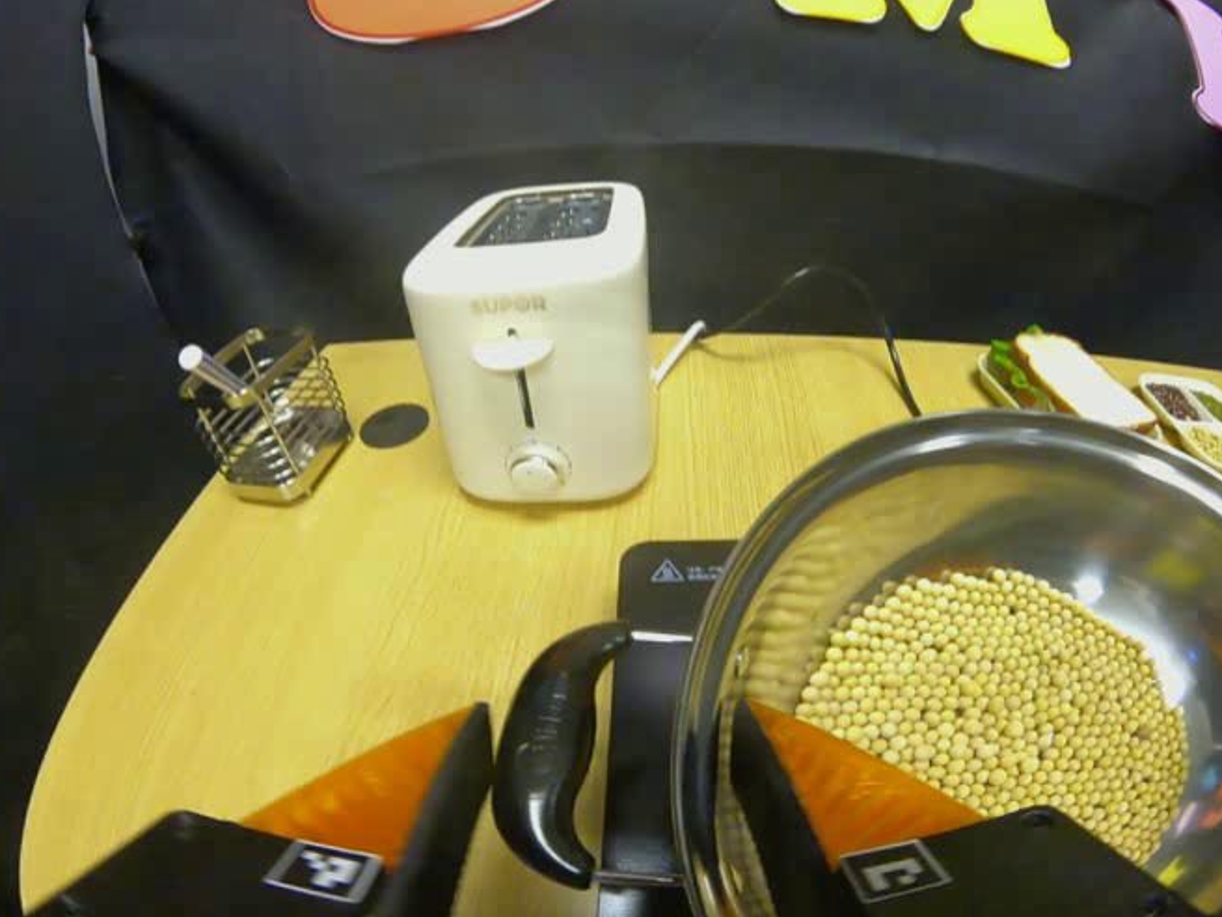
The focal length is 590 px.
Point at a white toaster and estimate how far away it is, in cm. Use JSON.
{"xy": [528, 282], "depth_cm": 24.4}
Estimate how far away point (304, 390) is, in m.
0.336
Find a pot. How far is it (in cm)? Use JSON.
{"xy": [1049, 496], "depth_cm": 18.9}
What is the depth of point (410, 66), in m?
0.389
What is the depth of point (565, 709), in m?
0.125
